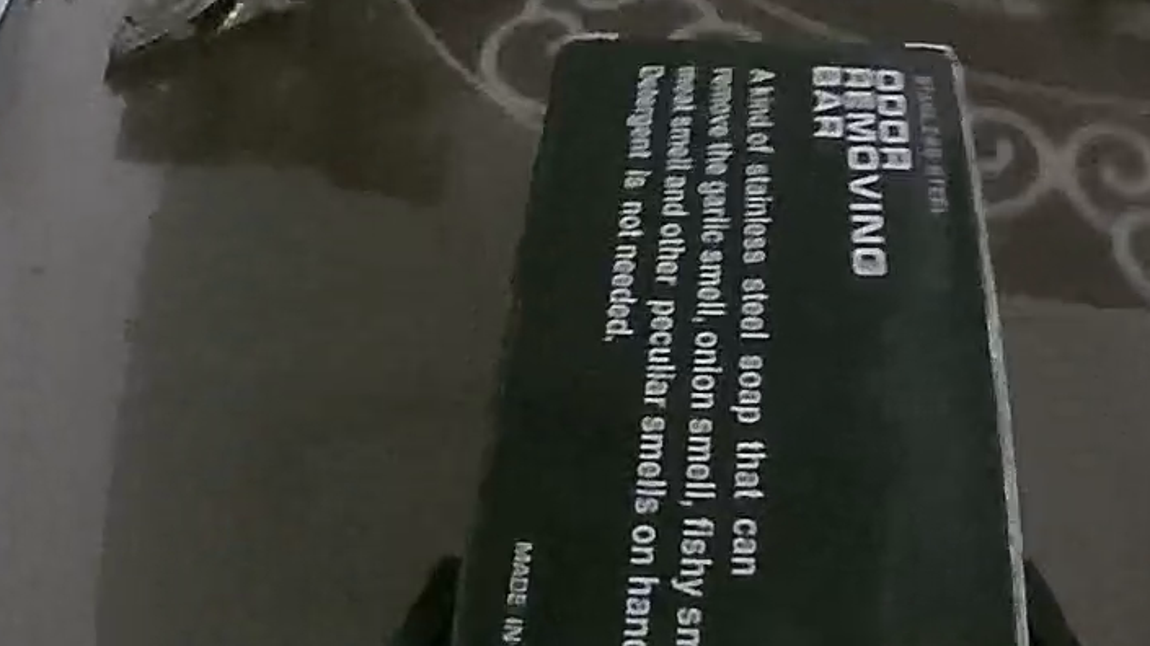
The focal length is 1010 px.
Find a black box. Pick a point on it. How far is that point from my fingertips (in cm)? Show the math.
Where the fingertips would meet: at (724, 594), depth ≈ 13.1 cm
Black box: at (744, 545), depth ≈ 9.6 cm
Ahead = object depth - fingertip depth = 9.6 - 13.1 = -3.5 cm
Right of the fingertips ≈ 0.2 cm
Down from the fingertips ≈ -1.4 cm
Straight-line distance = sqrt(ahead^2 + right^2 + down^2) = sqrt((-3.5)^2 + 0.2^2 + (-1.4)^2) = 3.8 cm
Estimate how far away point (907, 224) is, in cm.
11.4
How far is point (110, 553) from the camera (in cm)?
13.6
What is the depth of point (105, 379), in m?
0.152
